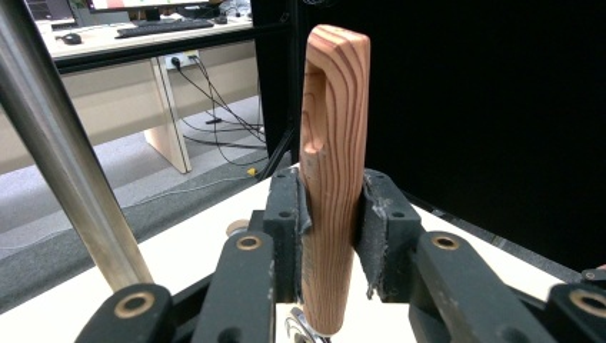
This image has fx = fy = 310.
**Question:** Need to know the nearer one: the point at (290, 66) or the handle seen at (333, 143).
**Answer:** the handle seen at (333, 143)

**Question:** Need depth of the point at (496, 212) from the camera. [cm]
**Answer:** ~115.5 cm

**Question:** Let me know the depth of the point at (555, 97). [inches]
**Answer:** ~34.8 in

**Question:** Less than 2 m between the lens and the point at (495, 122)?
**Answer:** yep

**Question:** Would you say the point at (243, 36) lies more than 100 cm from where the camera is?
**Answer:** yep

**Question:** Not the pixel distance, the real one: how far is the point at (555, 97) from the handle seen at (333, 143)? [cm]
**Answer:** ~109.9 cm

